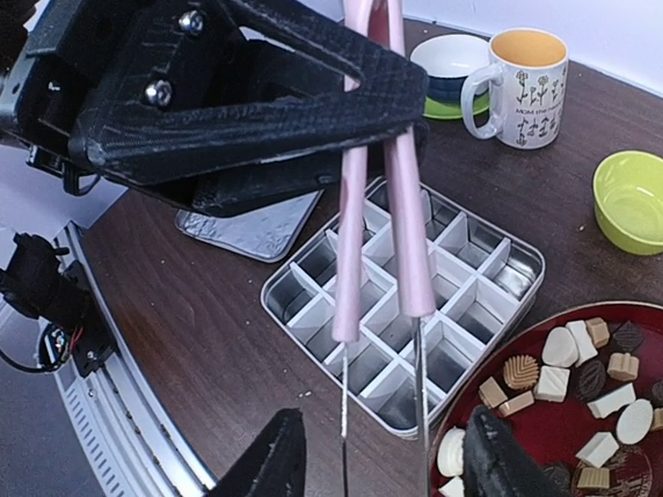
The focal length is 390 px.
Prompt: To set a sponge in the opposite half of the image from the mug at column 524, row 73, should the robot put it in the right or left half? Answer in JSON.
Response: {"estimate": "left"}

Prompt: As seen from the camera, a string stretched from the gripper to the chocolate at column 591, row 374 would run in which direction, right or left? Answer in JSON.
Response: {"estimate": "right"}

